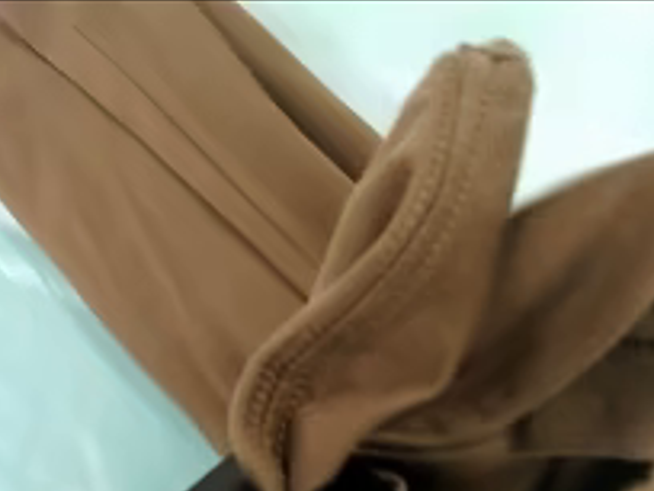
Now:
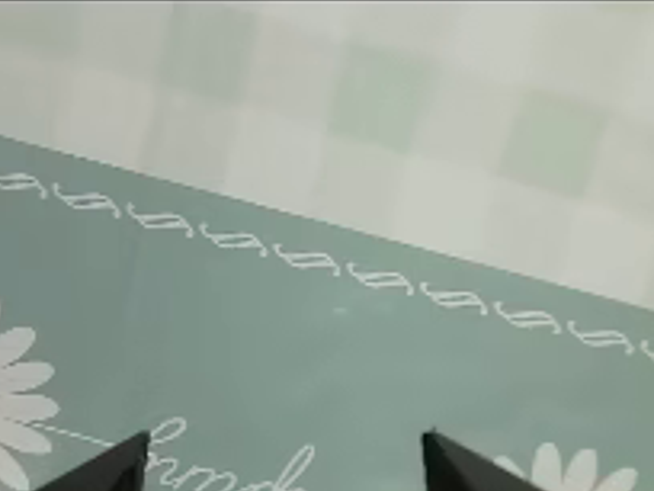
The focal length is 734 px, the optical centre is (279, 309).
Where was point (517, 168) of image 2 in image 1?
out of view
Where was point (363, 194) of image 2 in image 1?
out of view
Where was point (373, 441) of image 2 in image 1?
out of view
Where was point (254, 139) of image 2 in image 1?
out of view
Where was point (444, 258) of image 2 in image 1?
out of view
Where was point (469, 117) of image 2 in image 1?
out of view
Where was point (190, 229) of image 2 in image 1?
out of view
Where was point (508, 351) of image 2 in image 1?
out of view
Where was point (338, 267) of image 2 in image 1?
out of view
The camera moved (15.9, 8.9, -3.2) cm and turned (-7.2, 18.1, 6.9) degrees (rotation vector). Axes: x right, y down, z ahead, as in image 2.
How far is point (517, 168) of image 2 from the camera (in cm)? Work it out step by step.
In image 1: out of view, so can't triangulate
Depth ~ 34.8 cm
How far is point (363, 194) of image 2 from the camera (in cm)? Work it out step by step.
In image 1: out of view, so can't triangulate
Depth ~ 35.2 cm
